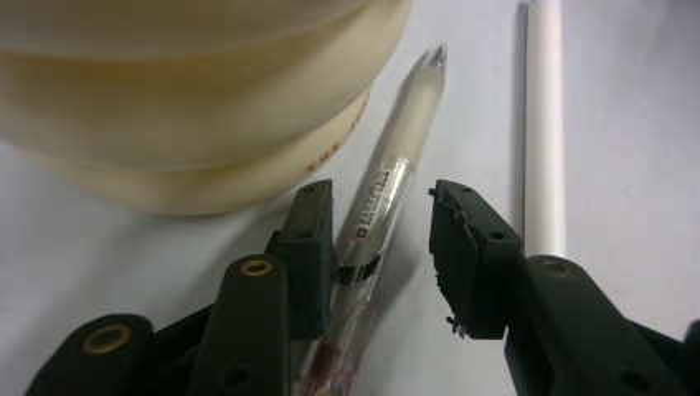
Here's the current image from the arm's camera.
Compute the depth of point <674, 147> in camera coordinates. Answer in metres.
0.155
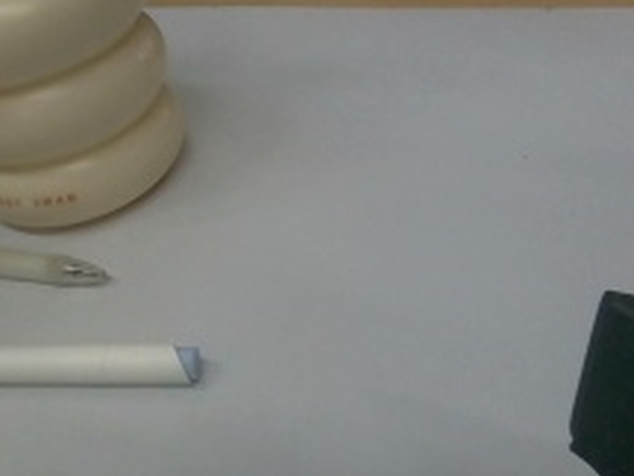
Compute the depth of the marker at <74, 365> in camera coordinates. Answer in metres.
0.192
